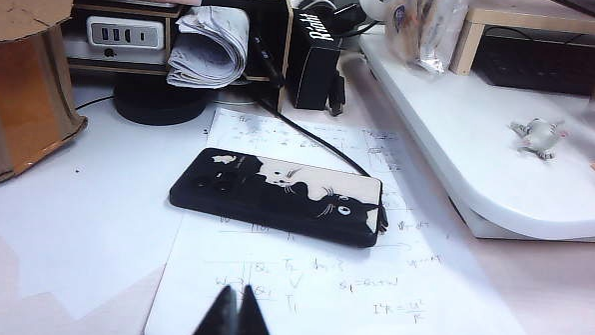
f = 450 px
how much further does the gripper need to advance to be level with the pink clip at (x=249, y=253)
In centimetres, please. Not found.
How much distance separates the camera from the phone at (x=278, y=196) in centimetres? 37 centimetres.
